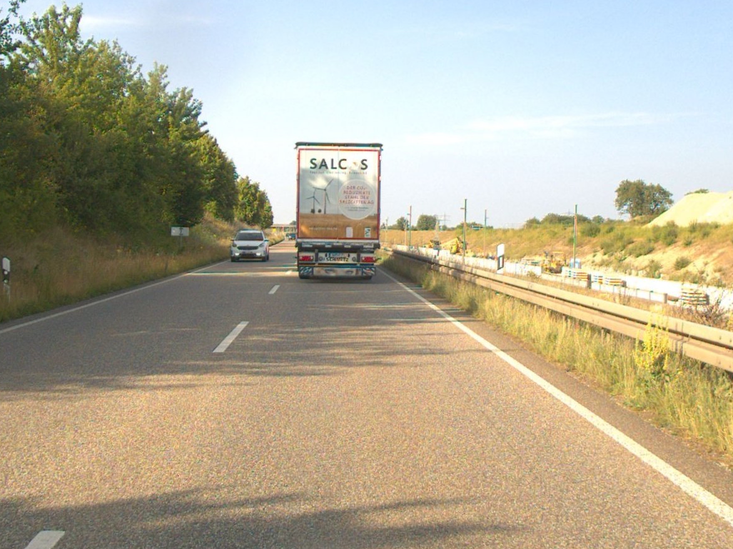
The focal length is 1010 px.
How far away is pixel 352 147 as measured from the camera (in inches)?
1169

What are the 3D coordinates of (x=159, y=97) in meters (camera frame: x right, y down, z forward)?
(-12.35, -10.12, 59.87)

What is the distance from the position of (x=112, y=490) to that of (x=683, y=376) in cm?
513

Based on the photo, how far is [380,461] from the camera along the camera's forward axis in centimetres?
695

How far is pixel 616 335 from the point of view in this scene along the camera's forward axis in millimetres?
12350

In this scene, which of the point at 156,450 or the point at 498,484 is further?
the point at 156,450

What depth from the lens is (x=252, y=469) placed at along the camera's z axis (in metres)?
6.67

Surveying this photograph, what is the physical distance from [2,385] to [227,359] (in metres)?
2.81

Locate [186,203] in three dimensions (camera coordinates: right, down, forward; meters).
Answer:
(-12.15, -4.60, 67.93)

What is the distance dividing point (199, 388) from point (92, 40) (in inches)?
1578

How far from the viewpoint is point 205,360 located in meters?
12.2

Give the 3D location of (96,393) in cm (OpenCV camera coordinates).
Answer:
(-261, 109, 978)

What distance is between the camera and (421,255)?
36313mm

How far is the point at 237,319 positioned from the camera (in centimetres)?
1789

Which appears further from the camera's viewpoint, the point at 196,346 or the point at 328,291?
the point at 328,291

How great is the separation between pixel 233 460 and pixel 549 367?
5.74m

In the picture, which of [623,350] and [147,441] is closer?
[147,441]

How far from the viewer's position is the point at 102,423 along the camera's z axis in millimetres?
8200

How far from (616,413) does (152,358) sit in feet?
19.6

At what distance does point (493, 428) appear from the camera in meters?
8.18

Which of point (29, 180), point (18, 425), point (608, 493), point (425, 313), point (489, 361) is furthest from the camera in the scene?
point (29, 180)

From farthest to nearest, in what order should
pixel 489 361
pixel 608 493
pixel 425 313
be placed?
1. pixel 425 313
2. pixel 489 361
3. pixel 608 493

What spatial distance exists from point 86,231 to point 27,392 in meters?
32.6
